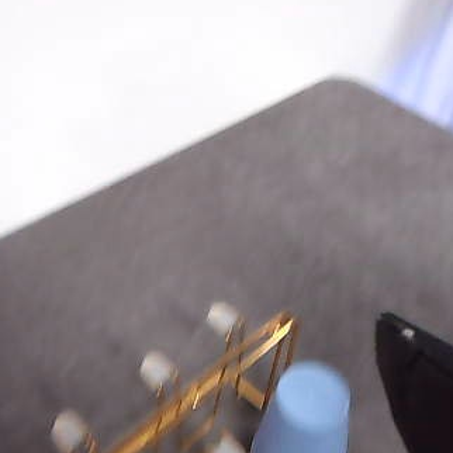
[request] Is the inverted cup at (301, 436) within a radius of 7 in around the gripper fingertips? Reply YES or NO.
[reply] NO.
